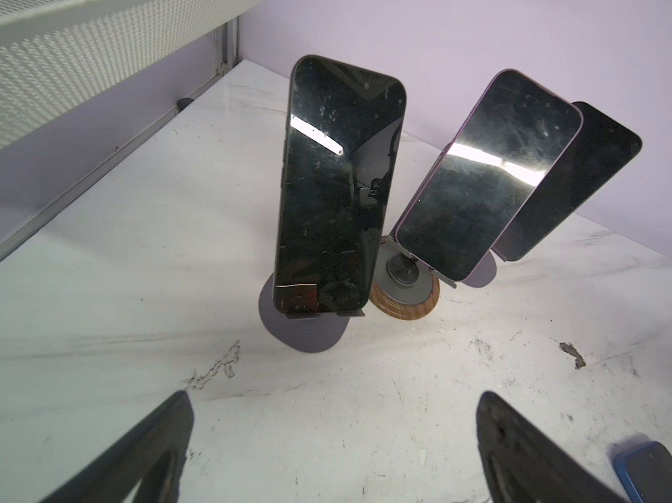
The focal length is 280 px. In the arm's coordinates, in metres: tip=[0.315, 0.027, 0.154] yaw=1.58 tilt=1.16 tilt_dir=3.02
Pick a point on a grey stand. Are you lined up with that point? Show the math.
Grey stand: at (306, 334)
Spot straight below the gripper: (278, 453)
Gap right in the image ≈ 0.015 m
Gap up in the image ≈ 0.080 m
Image right, in the arm's axes = (cos(yaw), sin(yaw)) = (cos(1.58), sin(1.58)) = (-0.009, 1.000)
Image up, in the arm's axes = (-sin(yaw), cos(yaw)) = (-1.000, -0.009)
Move = gap right * image right + gap up * image up = 0.015 * (-0.009, 1.000) + 0.080 * (-1.000, -0.009) = (-0.080, 0.014) m
New position = tip + move = (0.315, 0.027) + (-0.080, 0.014) = (0.235, 0.041) m
Length of the move = sqrt((-0.080)^2 + 0.014^2) = 0.081 m
Lined up (within 0.02 m)? 0.081 >= 0.02, so no
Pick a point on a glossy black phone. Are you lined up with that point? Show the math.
Glossy black phone: at (345, 101)
Spot straight below the gripper: (278, 453)
Gap right in the image ≈ -0.001 m
Gap up in the image ≈ 0.142 m
Image right, in the arm's axes = (cos(yaw), sin(yaw)) = (cos(1.58), sin(1.58)) = (-0.009, 1.000)
Image up, in the arm's axes = (-sin(yaw), cos(yaw)) = (-1.000, -0.009)
Move = gap right * image right + gap up * image up = -0.001 * (-0.009, 1.000) + 0.142 * (-1.000, -0.009) = (-0.142, -0.002) m
New position = tip + move = (0.315, 0.027) + (-0.142, -0.002) = (0.173, 0.025) m
Length of the move = sqrt((-0.142)^2 + (-0.002)^2) = 0.142 m
Lined up (within 0.02 m)? 0.142 >= 0.02, so no
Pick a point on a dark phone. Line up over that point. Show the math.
Dark phone: at (654, 480)
Spot straight below the gripper: (278, 453)
Gap right in the image ≈ 0.336 m
Gap up in the image ≈ -0.017 m
Image right, in the arm's axes = (cos(yaw), sin(yaw)) = (cos(1.58), sin(1.58)) = (-0.009, 1.000)
Image up, in the arm's axes = (-sin(yaw), cos(yaw)) = (-1.000, -0.009)
Move = gap right * image right + gap up * image up = 0.336 * (-0.009, 1.000) + (-0.017) * (-1.000, -0.009) = (0.014, 0.336) m
New position = tip + move = (0.315, 0.027) + (0.014, 0.336) = (0.329, 0.363) m
Length of the move = sqrt(0.014^2 + 0.336^2) = 0.336 m
Lined up already (within 0.02 m)? 0.336 >= 0.02, so no
